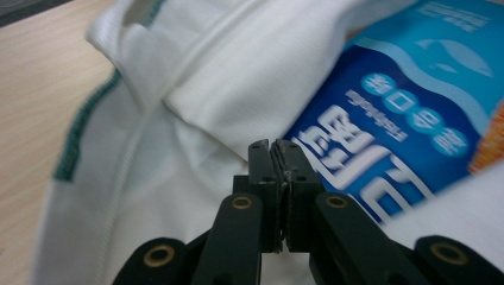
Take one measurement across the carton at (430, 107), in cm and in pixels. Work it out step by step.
True size ≈ 8.9 cm
Endpoints: (344, 49), (479, 141)
Size in pixels = √((479 − 344)² + (141 − 49)²) = 163 px
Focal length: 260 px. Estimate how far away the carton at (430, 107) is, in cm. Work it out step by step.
Distance = focal length × true size ÷ size in pixels = 260 × 8.9 ÷ 163 = 14.2 cm
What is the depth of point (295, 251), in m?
0.079
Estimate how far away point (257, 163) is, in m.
0.091
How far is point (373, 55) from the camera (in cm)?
15.9
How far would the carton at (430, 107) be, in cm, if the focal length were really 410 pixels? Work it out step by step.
Distance = focal length × true size ÷ size in pixels = 410 × 8.9 ÷ 163 = 22.4 cm
